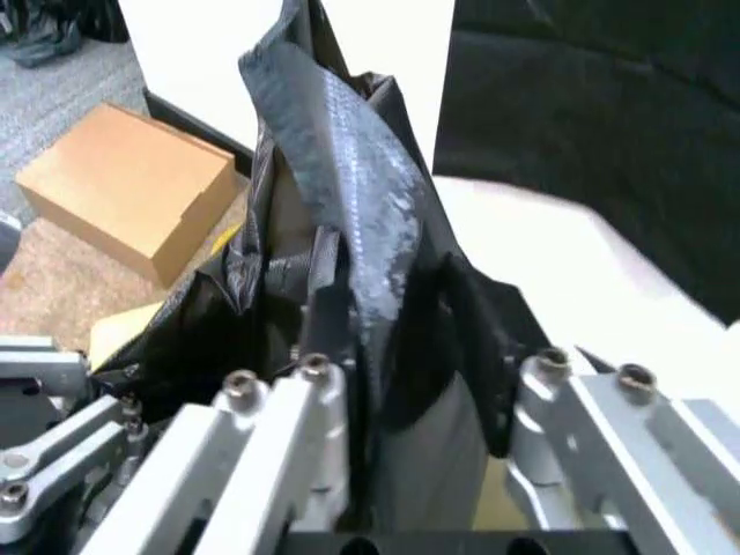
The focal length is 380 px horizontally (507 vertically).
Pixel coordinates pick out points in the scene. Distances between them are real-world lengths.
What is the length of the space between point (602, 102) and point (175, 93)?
69.1 cm

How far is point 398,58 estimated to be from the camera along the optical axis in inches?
16.55

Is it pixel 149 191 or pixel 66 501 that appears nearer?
pixel 66 501

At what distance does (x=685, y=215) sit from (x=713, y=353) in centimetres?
17.2

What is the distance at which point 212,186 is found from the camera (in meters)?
0.614

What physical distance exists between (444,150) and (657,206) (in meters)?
0.192

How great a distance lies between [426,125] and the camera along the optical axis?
1.467 feet

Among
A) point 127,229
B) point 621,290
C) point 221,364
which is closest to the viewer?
point 221,364

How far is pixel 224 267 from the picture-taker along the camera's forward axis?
17.5 centimetres

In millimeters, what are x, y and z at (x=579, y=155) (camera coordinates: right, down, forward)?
(197, -86, 344)

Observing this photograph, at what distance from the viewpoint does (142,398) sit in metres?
0.155

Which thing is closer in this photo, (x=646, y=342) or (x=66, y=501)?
(x=66, y=501)

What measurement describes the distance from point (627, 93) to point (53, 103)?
1.008 m

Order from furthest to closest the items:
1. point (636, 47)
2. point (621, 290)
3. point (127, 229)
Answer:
point (127, 229), point (621, 290), point (636, 47)

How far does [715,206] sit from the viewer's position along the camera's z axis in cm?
29.6

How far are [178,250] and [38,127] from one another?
1.471 feet

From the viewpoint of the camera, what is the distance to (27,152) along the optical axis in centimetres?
70.9

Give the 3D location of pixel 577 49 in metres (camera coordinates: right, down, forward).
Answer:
(0.168, -0.137, 0.297)

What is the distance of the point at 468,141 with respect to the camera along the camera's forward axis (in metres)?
0.377

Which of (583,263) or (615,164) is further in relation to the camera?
(583,263)

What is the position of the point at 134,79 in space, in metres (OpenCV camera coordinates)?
(-0.522, -0.339, 0.844)

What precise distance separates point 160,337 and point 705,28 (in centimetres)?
36.1

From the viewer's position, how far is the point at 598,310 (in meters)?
0.454
